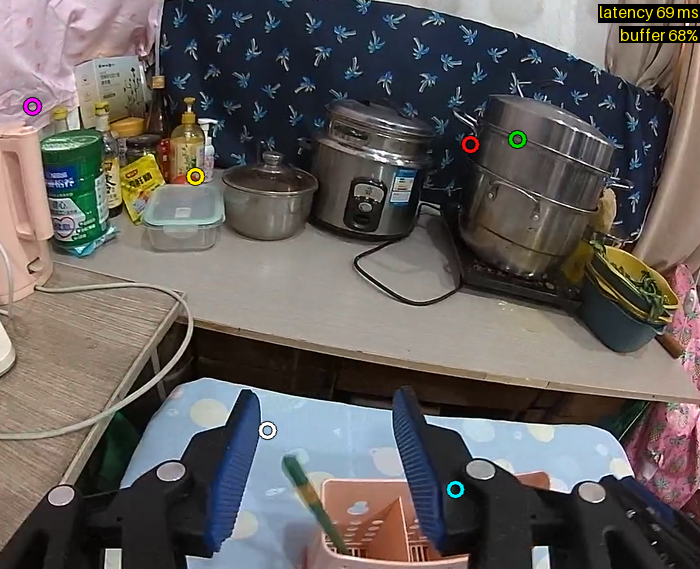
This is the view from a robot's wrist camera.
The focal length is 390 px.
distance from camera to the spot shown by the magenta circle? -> approx. 18.9 in
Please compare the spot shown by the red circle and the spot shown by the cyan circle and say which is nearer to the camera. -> the spot shown by the cyan circle
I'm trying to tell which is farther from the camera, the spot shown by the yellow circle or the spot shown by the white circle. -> the spot shown by the yellow circle
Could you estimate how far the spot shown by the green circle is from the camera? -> approx. 23.2 in
